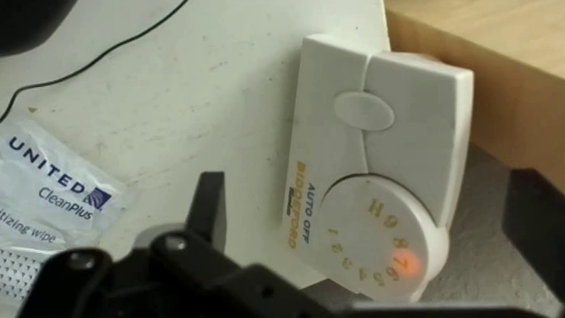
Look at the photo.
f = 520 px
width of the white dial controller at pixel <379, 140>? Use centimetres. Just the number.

7.3

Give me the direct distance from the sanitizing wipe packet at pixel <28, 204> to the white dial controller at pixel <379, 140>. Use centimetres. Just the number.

14.6

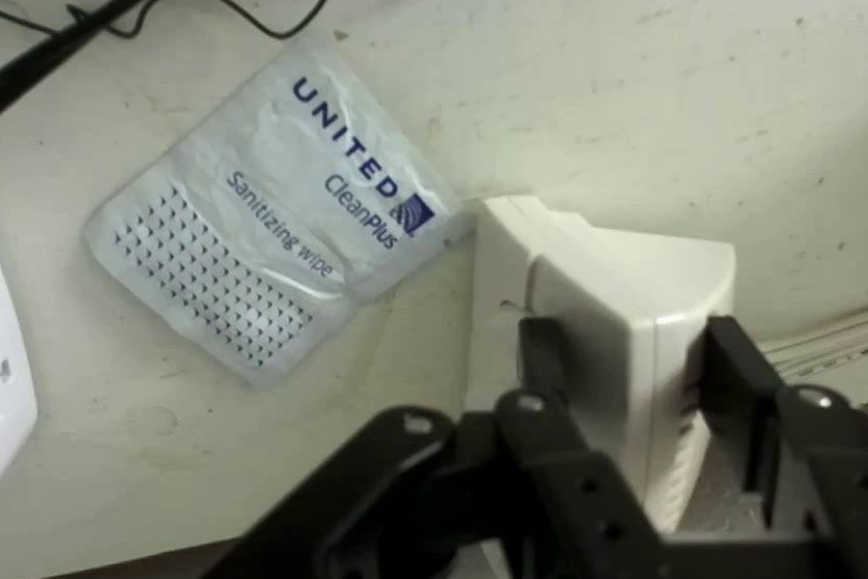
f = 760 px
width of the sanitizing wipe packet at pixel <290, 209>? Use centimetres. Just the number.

7.8

